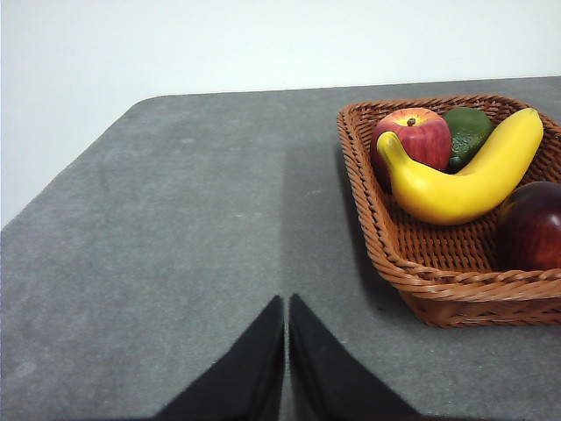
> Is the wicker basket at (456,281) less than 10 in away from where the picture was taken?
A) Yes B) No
A)
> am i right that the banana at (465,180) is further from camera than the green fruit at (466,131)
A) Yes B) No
B)
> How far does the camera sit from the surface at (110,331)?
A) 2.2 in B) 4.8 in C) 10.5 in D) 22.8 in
C)
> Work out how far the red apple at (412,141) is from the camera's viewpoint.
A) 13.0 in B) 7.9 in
A)
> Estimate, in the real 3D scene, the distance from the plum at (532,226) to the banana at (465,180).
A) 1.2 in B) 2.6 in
B)
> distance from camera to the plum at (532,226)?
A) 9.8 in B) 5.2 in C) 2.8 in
A)
